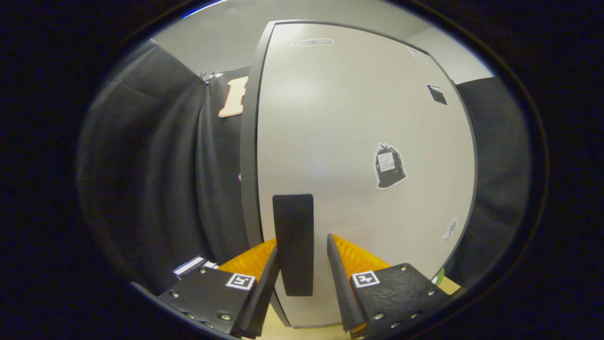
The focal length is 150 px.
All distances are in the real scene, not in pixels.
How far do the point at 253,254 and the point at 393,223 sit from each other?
148 millimetres

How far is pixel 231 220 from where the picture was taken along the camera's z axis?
2.331 feet

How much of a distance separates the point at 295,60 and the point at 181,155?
0.809 metres

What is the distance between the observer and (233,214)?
71.0 centimetres

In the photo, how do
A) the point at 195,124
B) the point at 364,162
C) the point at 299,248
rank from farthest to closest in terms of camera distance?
the point at 195,124 → the point at 364,162 → the point at 299,248

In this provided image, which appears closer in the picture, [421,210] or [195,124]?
[421,210]

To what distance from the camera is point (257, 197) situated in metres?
0.148

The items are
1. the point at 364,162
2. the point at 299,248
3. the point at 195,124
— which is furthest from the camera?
the point at 195,124

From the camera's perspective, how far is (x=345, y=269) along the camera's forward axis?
0.079 meters

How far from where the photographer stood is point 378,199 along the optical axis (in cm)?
14.6

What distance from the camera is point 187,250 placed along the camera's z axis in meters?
0.552

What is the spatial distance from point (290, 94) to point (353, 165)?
4.12 inches

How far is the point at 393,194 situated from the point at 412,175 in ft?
0.116

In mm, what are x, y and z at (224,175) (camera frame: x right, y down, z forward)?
(-412, -4, 710)

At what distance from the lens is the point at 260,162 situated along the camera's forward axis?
5.69 inches

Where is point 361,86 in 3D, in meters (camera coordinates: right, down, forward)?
(0.063, -0.114, 0.136)

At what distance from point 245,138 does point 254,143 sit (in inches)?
0.54

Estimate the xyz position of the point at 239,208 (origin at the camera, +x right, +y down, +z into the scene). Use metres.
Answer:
(-0.331, 0.185, 0.709)

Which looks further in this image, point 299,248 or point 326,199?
point 326,199

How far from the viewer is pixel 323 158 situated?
0.467 ft

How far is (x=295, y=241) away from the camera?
114mm

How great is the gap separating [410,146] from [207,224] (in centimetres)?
95.1
